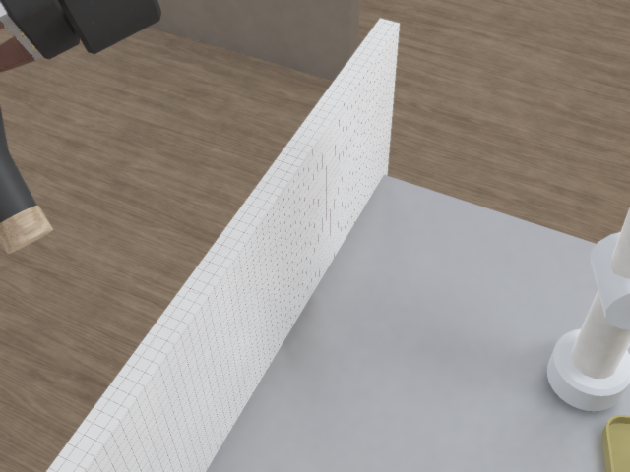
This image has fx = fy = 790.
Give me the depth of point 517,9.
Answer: 264 centimeters from the camera.
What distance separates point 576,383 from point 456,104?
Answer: Close to 174 centimeters.
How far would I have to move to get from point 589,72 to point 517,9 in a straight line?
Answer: That's roughly 38 centimeters.
